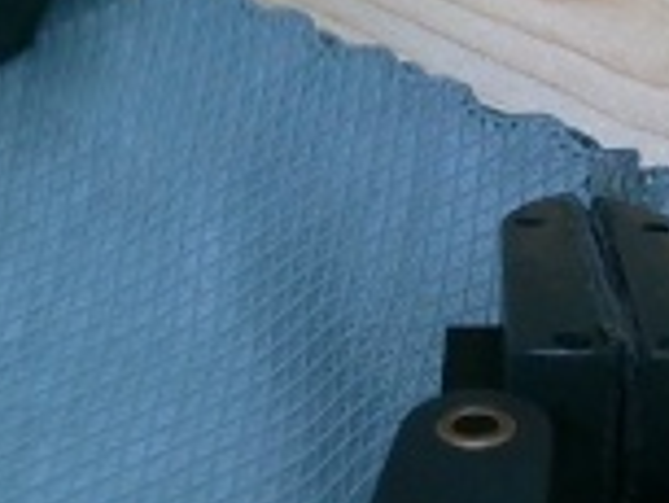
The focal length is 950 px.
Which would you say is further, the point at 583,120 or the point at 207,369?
the point at 583,120

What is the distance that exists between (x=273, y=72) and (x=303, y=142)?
0.044 feet

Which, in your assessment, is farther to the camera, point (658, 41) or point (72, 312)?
point (658, 41)

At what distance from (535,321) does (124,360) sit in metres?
0.055

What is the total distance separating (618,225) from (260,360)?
43 mm

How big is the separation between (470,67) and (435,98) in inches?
1.19

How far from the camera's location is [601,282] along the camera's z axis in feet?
0.281

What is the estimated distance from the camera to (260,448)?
0.104 metres

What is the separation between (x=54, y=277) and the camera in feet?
0.410

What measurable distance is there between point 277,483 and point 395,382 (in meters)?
0.016

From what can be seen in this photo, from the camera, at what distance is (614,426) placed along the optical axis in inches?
2.97

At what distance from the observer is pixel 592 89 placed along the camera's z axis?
0.142m

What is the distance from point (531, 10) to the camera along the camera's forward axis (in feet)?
0.498

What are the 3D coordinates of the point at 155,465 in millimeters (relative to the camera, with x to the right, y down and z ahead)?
(-18, 23, 107)

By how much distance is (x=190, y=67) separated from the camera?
5.26 inches

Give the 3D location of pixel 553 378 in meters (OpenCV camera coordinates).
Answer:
(0.018, 0.010, 0.074)

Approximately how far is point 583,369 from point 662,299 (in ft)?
0.041

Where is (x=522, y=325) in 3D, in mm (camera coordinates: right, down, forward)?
(16, 6, 78)

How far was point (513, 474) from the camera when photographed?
0.064 meters

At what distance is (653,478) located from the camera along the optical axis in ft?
0.242
